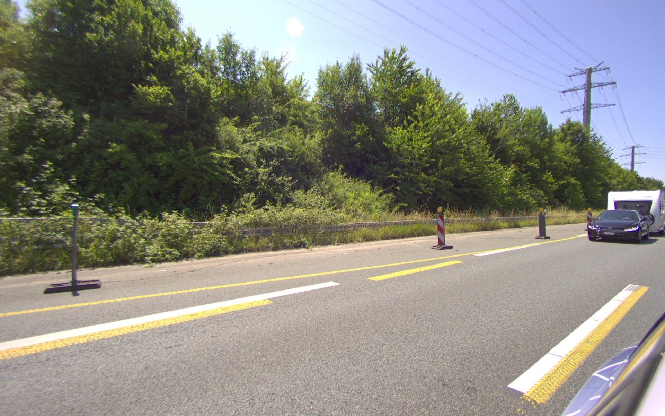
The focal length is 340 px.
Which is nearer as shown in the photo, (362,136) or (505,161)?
(362,136)

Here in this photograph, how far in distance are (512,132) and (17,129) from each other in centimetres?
5003

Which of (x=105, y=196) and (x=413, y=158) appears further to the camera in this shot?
(x=413, y=158)

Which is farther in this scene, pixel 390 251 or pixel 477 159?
pixel 477 159

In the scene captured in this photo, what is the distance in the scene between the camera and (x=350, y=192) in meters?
19.2

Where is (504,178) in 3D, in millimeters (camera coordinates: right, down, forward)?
(16167, -2224, 31578)

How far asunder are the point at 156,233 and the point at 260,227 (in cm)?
345

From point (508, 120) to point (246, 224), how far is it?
46.1m

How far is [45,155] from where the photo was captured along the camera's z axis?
11313 millimetres

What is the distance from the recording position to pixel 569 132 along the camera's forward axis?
61.3 meters

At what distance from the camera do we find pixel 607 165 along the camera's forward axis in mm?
59516

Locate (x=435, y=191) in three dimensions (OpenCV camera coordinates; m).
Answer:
(7.99, -0.90, 25.48)

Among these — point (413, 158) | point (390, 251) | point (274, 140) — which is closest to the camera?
point (390, 251)

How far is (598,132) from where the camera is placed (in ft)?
197

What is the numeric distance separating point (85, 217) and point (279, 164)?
9.29m

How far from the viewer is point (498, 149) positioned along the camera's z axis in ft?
110

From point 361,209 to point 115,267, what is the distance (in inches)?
494

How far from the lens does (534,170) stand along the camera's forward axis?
40771 millimetres

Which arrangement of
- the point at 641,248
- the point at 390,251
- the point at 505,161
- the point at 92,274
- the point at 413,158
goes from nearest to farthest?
the point at 92,274
the point at 390,251
the point at 641,248
the point at 413,158
the point at 505,161

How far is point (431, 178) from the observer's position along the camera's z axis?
25175 mm

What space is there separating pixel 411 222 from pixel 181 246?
37.0ft

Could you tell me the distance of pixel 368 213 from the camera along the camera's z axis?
56.8 ft

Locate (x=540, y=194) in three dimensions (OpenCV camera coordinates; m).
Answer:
(23.34, -1.05, 37.84)
